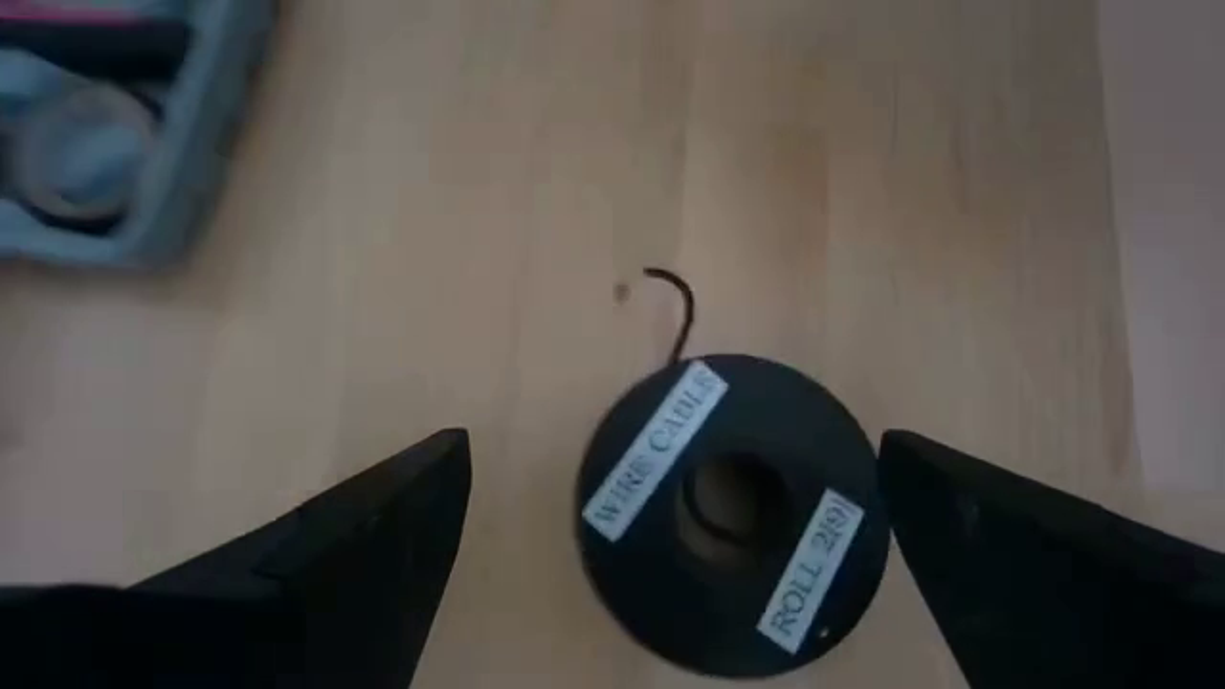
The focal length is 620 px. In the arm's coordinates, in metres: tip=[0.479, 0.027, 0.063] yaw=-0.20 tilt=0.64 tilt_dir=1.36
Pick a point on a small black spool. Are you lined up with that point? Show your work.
Small black spool: at (737, 515)
Going straight down, the gripper lands at: (663, 471)
Offset right in the image: about 0.016 m
Offset up in the image: about -0.009 m
Image right, in the arm's axes = (cos(yaw), sin(yaw)) = (cos(-0.20), sin(-0.20)) = (0.980, -0.199)
Image up, in the arm's axes = (-sin(yaw), cos(yaw)) = (0.199, 0.980)
Move = offset right * image right + offset up * image up = 0.016 * (0.980, -0.199) + (-0.009) * (0.199, 0.980) = (0.014, -0.012) m
Goal = tip + move = (0.479, 0.027) + (0.014, -0.012) = (0.493, 0.015) m
Distance to move = sqrt(0.014^2 + (-0.012)^2) = 0.018 m
Lined up (within 0.02 m)? 0.018 < 0.02, so yes
